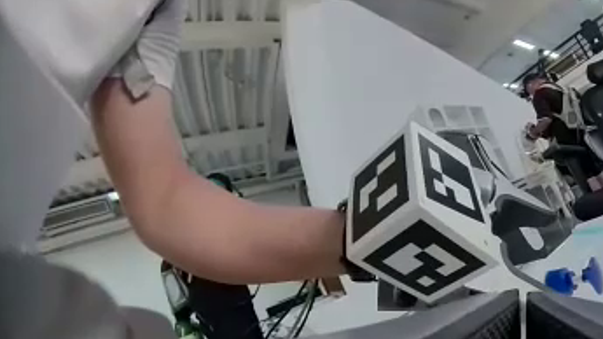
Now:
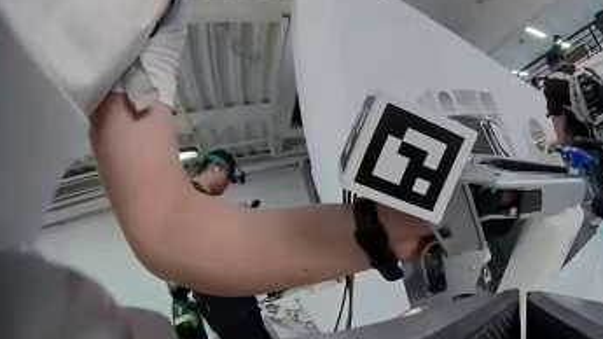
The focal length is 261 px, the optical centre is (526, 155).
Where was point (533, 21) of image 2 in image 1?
[521, 34]
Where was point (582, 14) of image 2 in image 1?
[568, 24]
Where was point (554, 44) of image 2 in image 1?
[541, 56]
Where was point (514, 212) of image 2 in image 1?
moved
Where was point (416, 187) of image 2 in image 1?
moved
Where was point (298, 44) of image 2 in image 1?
[289, 68]
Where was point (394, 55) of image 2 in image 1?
[384, 74]
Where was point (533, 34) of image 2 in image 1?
[522, 46]
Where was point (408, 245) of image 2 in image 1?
moved
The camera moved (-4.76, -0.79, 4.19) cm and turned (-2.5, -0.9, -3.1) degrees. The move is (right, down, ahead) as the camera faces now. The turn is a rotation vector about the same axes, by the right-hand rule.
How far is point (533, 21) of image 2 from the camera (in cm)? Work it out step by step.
Same point in image 1: (521, 34)
Lens distortion: too large to triangulate
Depth ~ 582.3 cm
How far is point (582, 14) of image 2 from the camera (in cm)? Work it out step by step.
Same point in image 1: (568, 24)
Lens distortion: too large to triangulate
Depth ~ 557.2 cm
